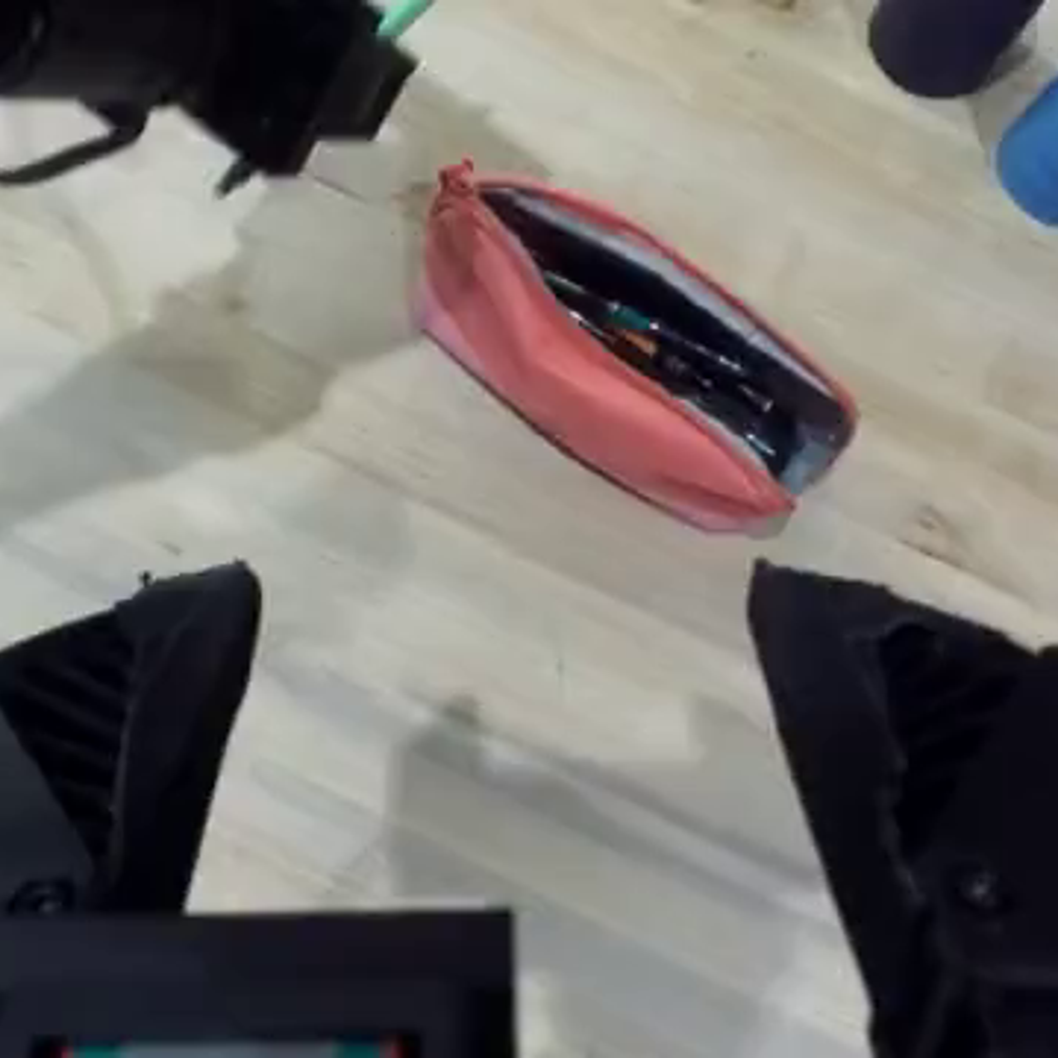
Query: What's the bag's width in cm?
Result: 10.2 centimeters
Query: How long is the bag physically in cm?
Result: 22.2 centimeters
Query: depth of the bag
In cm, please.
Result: 51.0 centimeters
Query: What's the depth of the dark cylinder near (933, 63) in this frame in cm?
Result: 58.5 centimeters
